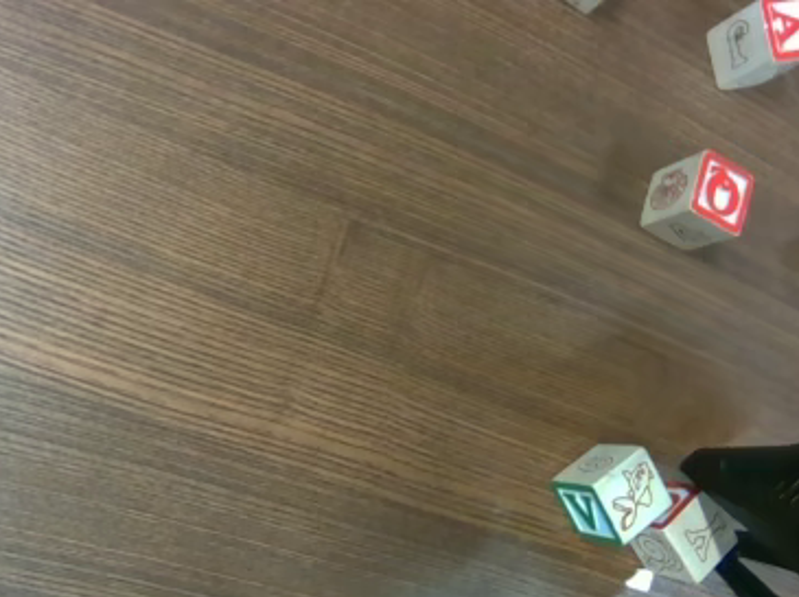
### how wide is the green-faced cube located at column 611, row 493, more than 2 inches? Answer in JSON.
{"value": false}

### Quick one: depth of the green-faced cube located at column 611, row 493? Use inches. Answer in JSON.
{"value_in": 11.2}

